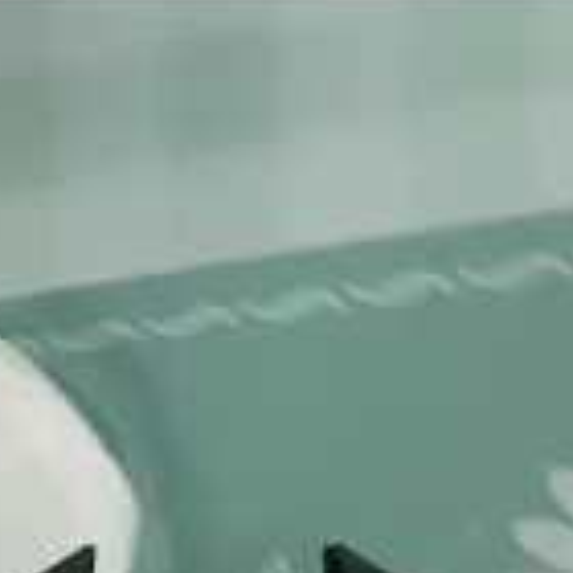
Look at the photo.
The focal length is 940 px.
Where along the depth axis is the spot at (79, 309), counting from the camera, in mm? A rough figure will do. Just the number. 348
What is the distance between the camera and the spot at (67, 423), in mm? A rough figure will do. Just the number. 342
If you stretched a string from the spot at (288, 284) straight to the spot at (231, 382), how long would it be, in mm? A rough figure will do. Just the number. 41
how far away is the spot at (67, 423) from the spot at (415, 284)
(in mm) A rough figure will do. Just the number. 136
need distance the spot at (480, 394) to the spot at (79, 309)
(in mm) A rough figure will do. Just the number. 148
